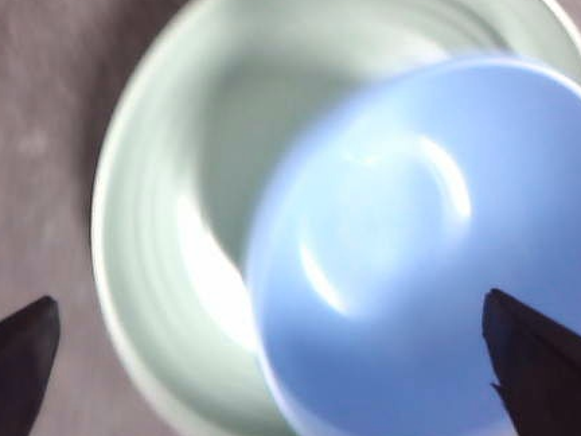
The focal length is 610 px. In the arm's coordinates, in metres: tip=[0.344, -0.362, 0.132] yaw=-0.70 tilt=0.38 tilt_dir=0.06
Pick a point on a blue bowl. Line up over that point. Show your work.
Blue bowl: pixel (471, 175)
Going straight down, the gripper lands at: (200, 219)
Error right in the picture ≈ 0.104 m
Error up in the picture ≈ 0.013 m
Picture right, in the arm's axes = (cos(yaw), sin(yaw)) = (cos(-0.70), sin(-0.70)) = (0.765, -0.644)
Picture up, in the arm's axes = (-sin(yaw), cos(yaw)) = (0.644, 0.765)
Move = error right × picture right + error up × picture up = 0.104 × (0.765, -0.644) + 0.013 × (0.644, 0.765) = (0.088, -0.057) m
Goal = tip + move = (0.344, -0.362) + (0.088, -0.057) = (0.432, -0.419) m
Distance to move = √(0.088² + (-0.057)²) = 0.105 m
Lined up before the move (within 0.02 m)? 0.105 ≥ 0.02, so no
